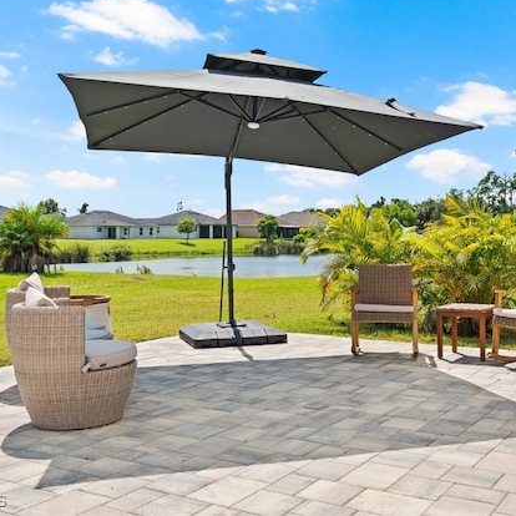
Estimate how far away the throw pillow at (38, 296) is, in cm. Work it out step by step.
Endpoints: (24, 302), (57, 305)
Physical size: about 20.6 cm
Size in pixels = sqrt((57 - 24)^2 + (305 - 302)^2) = 33 px
Focal length: about 610 px
Distance = focal length * physical size / size in pixels = 610 * 20.6 / 33 = 380.8 cm
